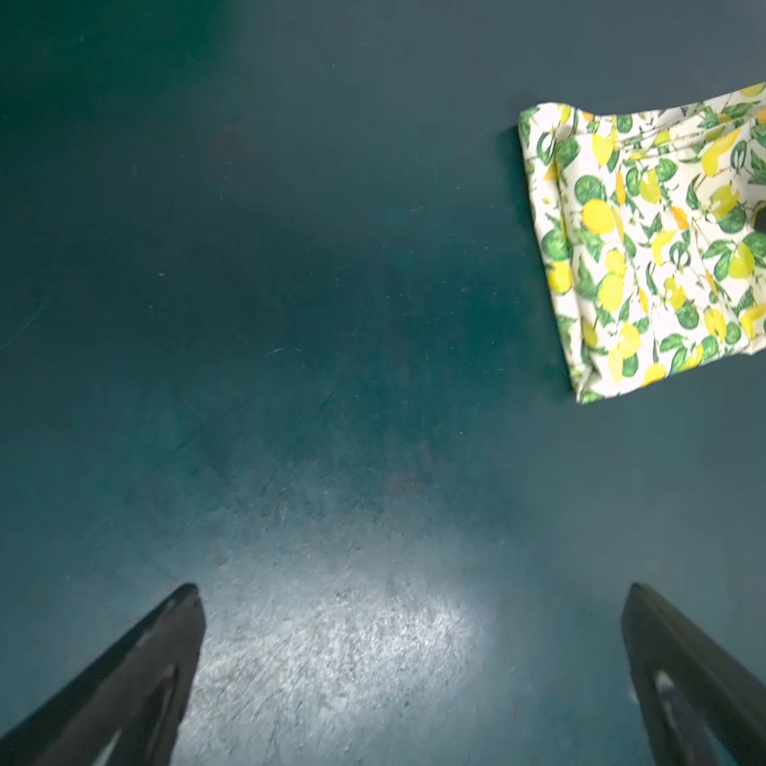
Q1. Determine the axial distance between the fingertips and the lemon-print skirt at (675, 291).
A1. about 10in

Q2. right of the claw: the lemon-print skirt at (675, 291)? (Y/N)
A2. Y

